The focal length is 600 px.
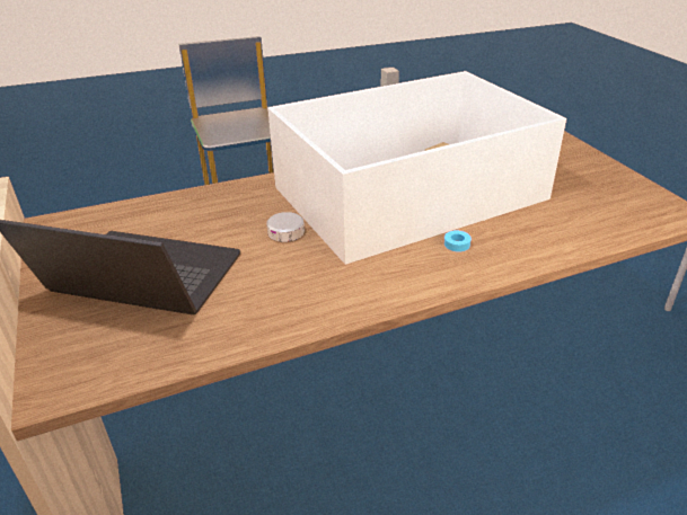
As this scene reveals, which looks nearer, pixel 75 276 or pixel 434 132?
pixel 75 276

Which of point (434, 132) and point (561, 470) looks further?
point (561, 470)

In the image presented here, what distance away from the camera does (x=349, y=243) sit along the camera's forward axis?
4.191ft

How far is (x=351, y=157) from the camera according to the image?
1645 mm

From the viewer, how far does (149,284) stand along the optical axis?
1124 millimetres

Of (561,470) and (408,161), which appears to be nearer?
(408,161)

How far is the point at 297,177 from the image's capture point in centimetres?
142.2

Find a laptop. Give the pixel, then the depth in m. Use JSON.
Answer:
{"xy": [121, 265], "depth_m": 1.095}

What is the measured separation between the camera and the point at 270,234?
1381 millimetres

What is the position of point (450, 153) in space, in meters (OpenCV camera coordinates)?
(0.233, -0.225, 1.280)

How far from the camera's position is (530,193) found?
1.473m

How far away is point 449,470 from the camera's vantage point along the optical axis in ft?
6.408

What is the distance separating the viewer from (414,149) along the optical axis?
1.734 m

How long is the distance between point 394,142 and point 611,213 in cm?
61.7

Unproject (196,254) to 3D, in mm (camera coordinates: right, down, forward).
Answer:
(-319, -8, 1326)

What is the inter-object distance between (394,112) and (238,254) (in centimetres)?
62.0

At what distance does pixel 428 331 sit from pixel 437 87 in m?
1.165

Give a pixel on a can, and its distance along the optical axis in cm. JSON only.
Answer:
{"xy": [285, 227], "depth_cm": 136.7}

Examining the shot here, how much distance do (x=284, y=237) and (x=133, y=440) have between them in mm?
1159
